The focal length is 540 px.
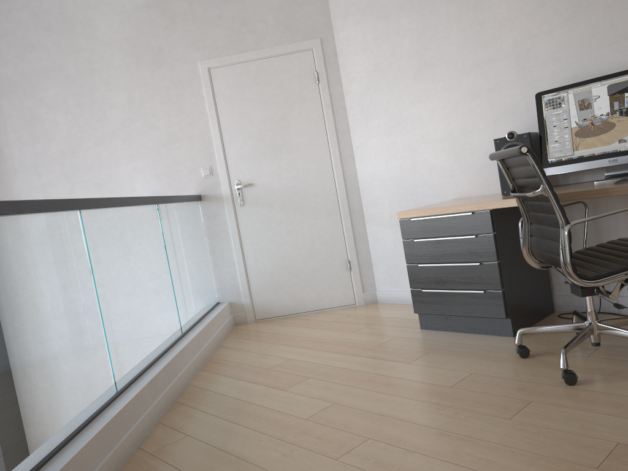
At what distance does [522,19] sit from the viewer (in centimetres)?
315

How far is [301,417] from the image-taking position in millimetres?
2359

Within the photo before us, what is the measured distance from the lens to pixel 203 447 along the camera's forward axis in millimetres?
2228

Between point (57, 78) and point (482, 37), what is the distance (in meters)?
3.27

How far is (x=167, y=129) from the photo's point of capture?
436cm

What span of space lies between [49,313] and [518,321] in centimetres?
232

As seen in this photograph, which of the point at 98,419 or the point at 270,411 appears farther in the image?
the point at 270,411

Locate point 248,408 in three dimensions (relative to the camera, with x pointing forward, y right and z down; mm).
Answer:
(2568, -308, 818)

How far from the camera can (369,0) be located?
12.9 feet

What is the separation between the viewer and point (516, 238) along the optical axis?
3.01 m

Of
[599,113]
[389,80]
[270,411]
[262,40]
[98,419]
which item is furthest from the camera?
[262,40]

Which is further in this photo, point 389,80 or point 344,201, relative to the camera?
point 344,201

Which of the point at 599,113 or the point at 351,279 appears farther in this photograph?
the point at 351,279

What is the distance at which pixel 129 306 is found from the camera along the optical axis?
8.99 ft

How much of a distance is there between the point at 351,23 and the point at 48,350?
3.17 m

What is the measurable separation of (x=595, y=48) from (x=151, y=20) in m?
3.20

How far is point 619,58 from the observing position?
2.82 metres

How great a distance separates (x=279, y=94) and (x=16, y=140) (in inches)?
86.2

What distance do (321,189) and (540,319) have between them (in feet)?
6.32

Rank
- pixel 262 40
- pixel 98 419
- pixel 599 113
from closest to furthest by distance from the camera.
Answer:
pixel 98 419, pixel 599 113, pixel 262 40

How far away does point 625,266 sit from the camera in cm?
217

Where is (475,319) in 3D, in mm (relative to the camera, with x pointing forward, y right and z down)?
(3093, 919, 480)

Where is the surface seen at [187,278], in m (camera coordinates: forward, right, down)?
(3.76, -0.87, 0.29)
